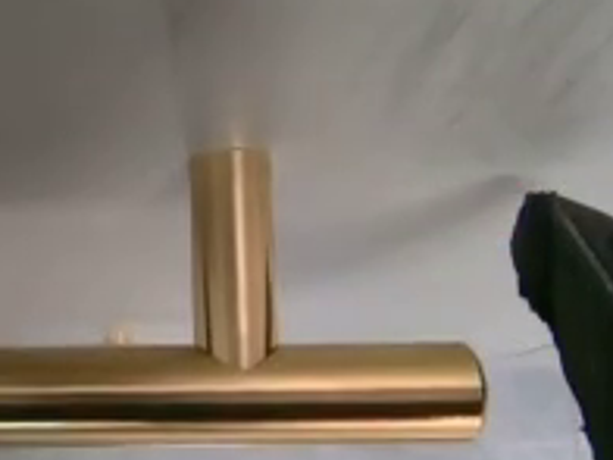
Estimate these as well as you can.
Operator: Camera distance of the spot at pixel <164, 395>?
A. 8.0 cm B. 5.1 cm C. 19.7 cm D. 12.6 cm
Robot: D. 12.6 cm
Operator: How much is the distance from the spot at pixel <23, 386> to the spot at pixel <251, 408>?
A. 2.8 cm B. 4.4 cm
Robot: A. 2.8 cm
Operator: I need to know if the spot at pixel <23, 386> is closer than 7 cm to the camera.
A. Yes B. No
Robot: B. No
Operator: Please tell me the depth of the spot at pixel <132, 414> as seen from the camera.
A. 12.4 cm B. 56.2 cm C. 26.4 cm
Robot: A. 12.4 cm
Operator: Tell me the distance between the spot at pixel <132, 414> and the spot at pixel <211, 355>.
Robot: 1.3 cm.
